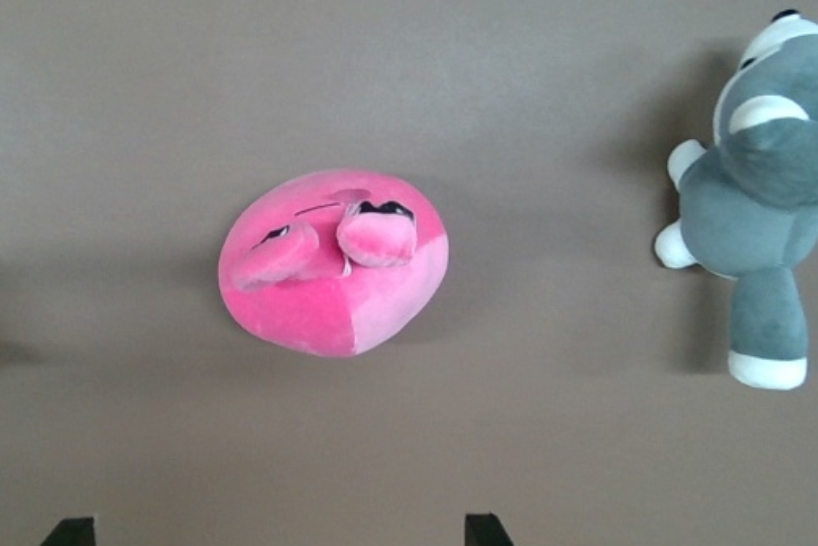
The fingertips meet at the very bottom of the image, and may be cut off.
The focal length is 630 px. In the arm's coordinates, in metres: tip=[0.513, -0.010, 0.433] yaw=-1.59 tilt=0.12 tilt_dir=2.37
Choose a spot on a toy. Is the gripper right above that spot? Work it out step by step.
Toy: at (336, 261)
Spot straight below the gripper: (336, 301)
Error right in the image ~ -0.001 m
Error up in the image ~ 0.030 m
Image right, in the arm's axes = (cos(yaw), sin(yaw)) = (cos(-1.59), sin(-1.59)) = (-0.019, -1.000)
Image up, in the arm's axes = (-sin(yaw), cos(yaw)) = (1.000, -0.019)
Move = error right * image right + error up * image up = -0.001 * (-0.019, -1.000) + 0.030 * (1.000, -0.019) = (0.030, 0.000) m
Target = tip + move = (0.513, -0.010) + (0.030, 0.000) = (0.543, -0.010) m
Distance to move = sqrt(0.030**2 + 0.000**2) = 0.030 m
Lined up (within 0.02 m)? 0.030 >= 0.02, so no
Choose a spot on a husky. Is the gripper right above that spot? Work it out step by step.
Husky: at (755, 183)
Spot straight below the gripper: (336, 301)
Error right in the image ~ 0.297 m
Error up in the image ~ 0.080 m
Image right, in the arm's axes = (cos(yaw), sin(yaw)) = (cos(-1.59), sin(-1.59)) = (-0.019, -1.000)
Image up, in the arm's axes = (-sin(yaw), cos(yaw)) = (1.000, -0.019)
Move = error right * image right + error up * image up = 0.297 * (-0.019, -1.000) + 0.080 * (1.000, -0.019) = (0.074, -0.299) m
Target = tip + move = (0.513, -0.010) + (0.074, -0.299) = (0.587, -0.309) m
Distance to move = sqrt(0.074**2 + (-0.299)**2) = 0.308 m
Lined up (within 0.02 m)? 0.308 >= 0.02, so no
